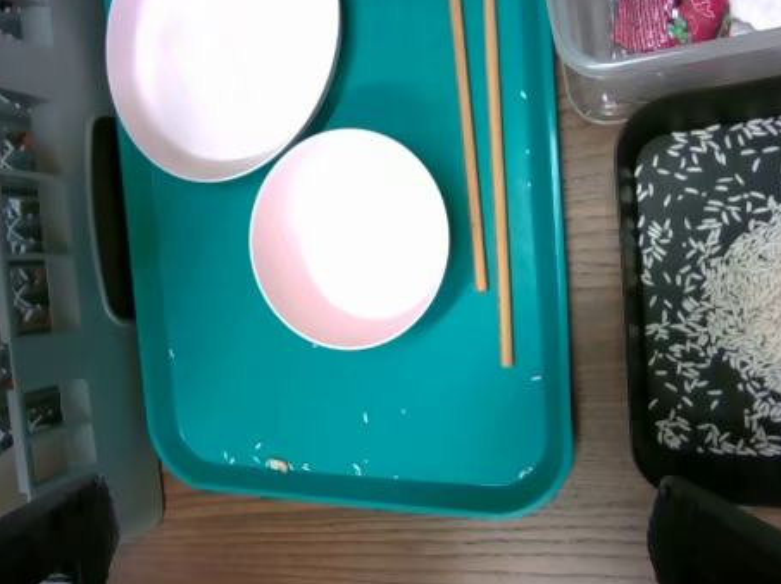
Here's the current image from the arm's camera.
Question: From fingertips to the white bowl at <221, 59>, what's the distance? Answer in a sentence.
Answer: The white bowl at <221, 59> lies roughly 36 centimeters from the fingertips.

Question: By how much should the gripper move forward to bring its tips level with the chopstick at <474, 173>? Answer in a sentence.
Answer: Projected onto the approach axis, the distance from the fingertips to the chopstick at <474, 173> comes to 25 centimeters.

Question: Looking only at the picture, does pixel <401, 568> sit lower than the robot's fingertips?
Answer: Yes.

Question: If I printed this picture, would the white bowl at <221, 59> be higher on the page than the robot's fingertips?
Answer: Yes.

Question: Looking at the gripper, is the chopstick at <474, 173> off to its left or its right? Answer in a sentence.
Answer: To bring the tool in line with the chopstick at <474, 173>, nudge it right.

